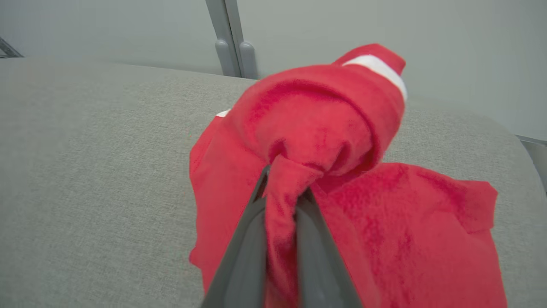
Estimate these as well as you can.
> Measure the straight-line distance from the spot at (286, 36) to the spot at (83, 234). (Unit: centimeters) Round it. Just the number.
53
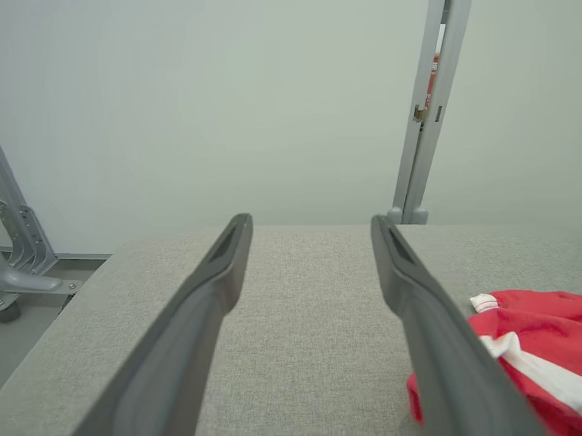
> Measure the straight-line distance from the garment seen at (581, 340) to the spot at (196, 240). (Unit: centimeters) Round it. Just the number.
43
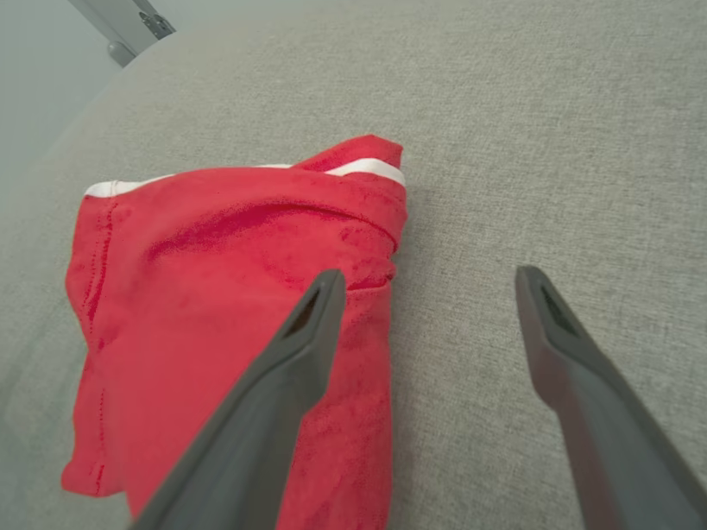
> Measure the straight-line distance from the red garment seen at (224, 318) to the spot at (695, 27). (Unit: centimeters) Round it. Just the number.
27
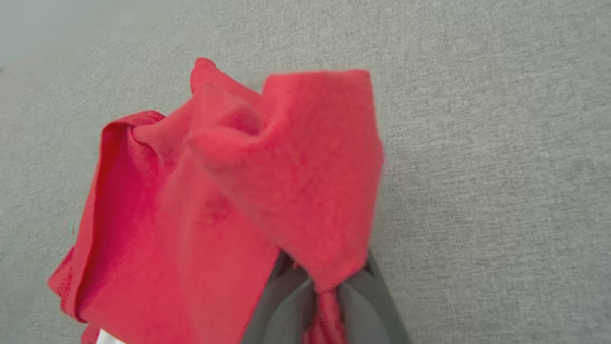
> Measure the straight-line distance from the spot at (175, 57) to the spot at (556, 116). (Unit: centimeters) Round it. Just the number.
28
